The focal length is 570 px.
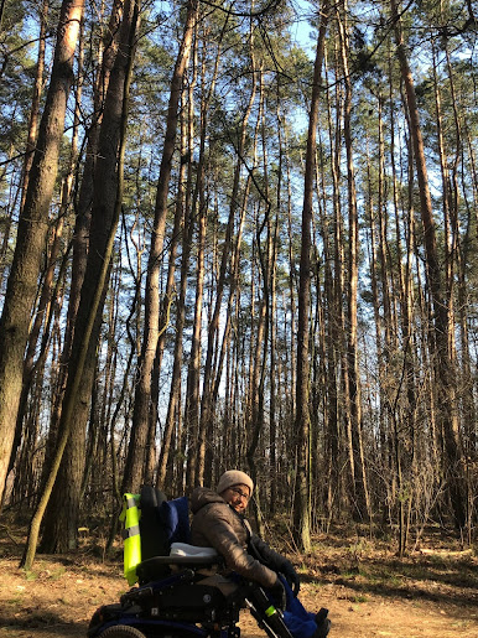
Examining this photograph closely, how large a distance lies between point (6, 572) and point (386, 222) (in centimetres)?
1624

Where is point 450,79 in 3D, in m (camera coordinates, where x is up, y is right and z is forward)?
(6.39, 5.65, 14.90)

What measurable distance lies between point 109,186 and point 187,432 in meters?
6.73

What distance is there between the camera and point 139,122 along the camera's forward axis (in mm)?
13564

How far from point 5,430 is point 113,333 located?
14.1 meters

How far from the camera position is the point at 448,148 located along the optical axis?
17.6m

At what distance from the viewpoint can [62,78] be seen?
6.23 metres

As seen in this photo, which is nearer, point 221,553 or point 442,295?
point 221,553

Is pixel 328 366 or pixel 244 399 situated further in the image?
pixel 244 399

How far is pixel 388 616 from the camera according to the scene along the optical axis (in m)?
5.11

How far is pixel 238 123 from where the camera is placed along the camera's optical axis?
1291 centimetres

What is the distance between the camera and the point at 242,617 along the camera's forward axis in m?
4.97

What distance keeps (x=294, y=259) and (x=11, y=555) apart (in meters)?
16.6

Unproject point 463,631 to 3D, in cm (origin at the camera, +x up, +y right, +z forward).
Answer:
(-248, 179, 458)

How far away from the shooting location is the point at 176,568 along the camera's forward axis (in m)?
2.79

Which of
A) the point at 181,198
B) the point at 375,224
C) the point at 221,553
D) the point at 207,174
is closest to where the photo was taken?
the point at 221,553

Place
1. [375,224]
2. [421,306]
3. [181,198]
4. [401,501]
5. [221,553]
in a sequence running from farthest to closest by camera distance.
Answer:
[375,224] > [181,198] > [421,306] > [401,501] > [221,553]

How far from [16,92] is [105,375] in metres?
8.87

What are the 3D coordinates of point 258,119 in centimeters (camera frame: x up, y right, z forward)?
(501, 48, 1415)

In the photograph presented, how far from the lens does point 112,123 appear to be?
7369mm

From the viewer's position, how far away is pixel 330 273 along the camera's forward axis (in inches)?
603

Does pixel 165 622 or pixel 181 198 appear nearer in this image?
pixel 165 622

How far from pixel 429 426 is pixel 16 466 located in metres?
9.24
